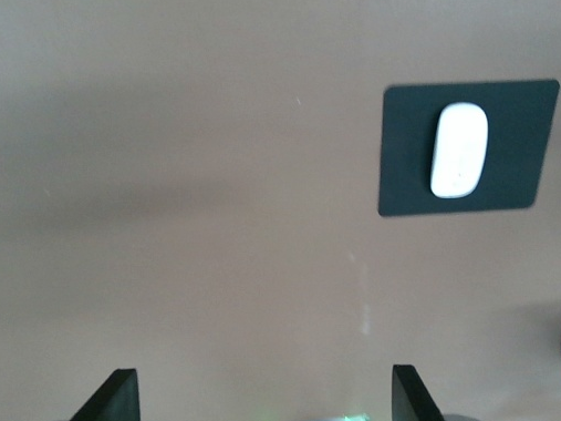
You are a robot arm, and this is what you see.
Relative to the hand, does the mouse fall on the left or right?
Right

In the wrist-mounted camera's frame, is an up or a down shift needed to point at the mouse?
Up

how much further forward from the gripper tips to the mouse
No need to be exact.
34 cm

